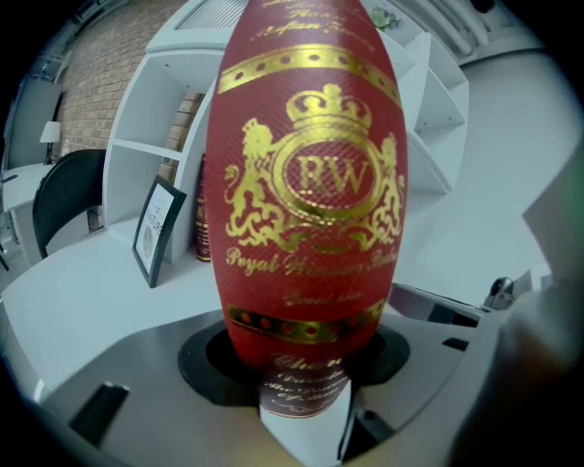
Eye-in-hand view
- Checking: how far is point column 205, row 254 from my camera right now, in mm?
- 339 mm.
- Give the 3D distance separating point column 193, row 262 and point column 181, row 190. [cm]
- 19.0 cm.
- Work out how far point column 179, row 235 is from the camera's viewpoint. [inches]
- 11.2 in.
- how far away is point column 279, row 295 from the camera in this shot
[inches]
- 1.8 in.
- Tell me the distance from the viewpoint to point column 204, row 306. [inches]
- 9.2 in.
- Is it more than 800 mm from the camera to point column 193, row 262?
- No.
